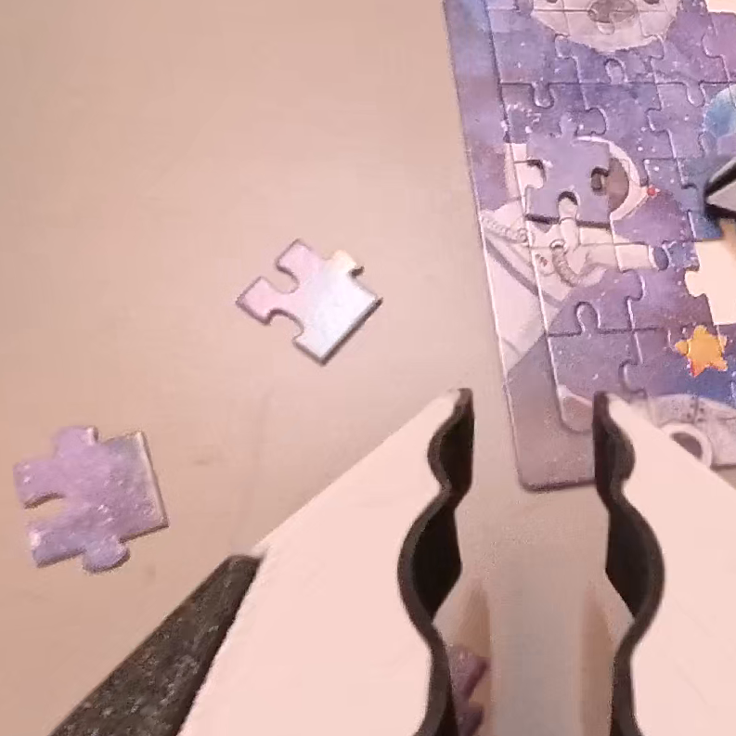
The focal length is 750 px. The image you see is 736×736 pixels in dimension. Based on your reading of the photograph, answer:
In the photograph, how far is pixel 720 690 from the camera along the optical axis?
0.216 feet

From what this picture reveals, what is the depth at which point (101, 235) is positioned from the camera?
9.66 inches

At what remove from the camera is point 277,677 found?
0.255 ft

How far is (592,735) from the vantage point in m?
0.17

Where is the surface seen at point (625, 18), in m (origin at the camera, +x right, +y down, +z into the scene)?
(0.094, -0.123, 0.273)

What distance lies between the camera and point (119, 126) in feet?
0.85

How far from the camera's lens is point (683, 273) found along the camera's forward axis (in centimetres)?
23.0

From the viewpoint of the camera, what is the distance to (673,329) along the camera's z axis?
0.22 metres

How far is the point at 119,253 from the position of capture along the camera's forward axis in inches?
9.55

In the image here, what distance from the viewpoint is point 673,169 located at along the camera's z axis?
9.67 inches

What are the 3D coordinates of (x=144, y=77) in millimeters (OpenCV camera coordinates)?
(-62, -86, 268)
